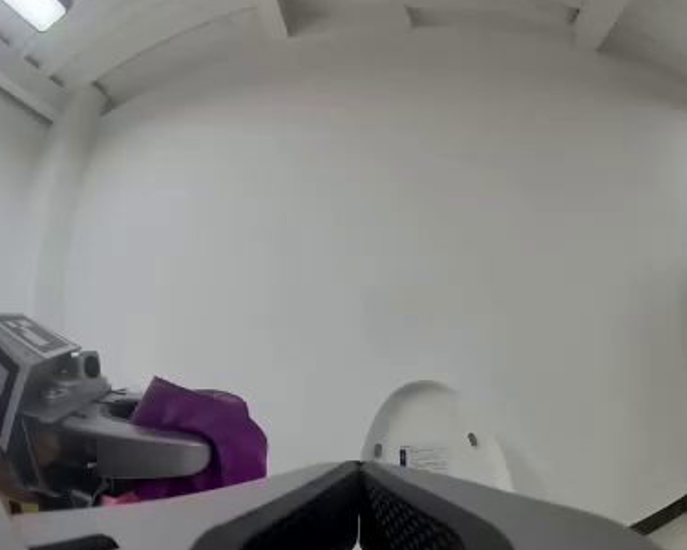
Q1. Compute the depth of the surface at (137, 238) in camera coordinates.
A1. 108.3 centimetres

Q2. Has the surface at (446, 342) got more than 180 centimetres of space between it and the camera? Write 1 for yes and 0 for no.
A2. 0

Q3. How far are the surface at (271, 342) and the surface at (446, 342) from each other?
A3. 58.3 centimetres

